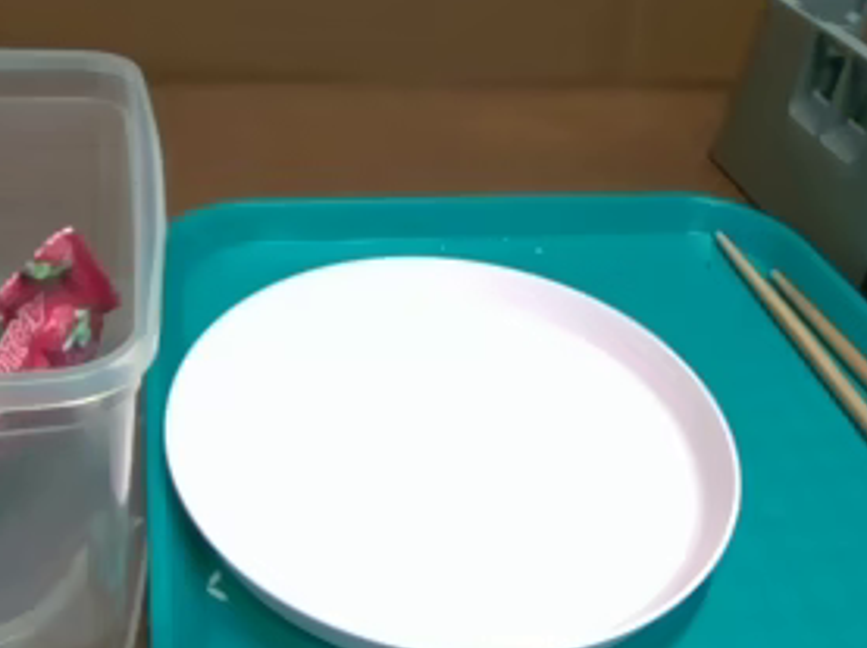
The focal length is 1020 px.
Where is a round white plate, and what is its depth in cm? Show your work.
Pixel: (452, 442)
Endpoints: (170, 464), (737, 464)
Span in pixels = 737 − 170 = 567 px
Actual span ≈ 18.0 cm
Depth = focal length × actual span ÷ span in pixels = 1020 × 18.0 ÷ 567 = 32.4 cm
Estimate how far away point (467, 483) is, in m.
0.332
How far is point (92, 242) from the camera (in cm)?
37.1
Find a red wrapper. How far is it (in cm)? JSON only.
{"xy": [35, 333], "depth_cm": 29.2}
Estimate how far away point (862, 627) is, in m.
0.304
